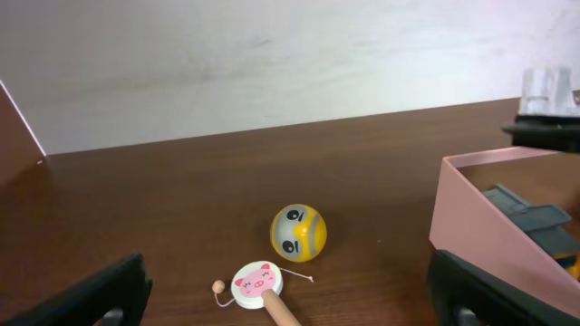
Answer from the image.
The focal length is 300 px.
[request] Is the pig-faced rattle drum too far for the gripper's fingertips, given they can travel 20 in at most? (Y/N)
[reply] N
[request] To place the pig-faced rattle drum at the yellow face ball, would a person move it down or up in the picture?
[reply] Up
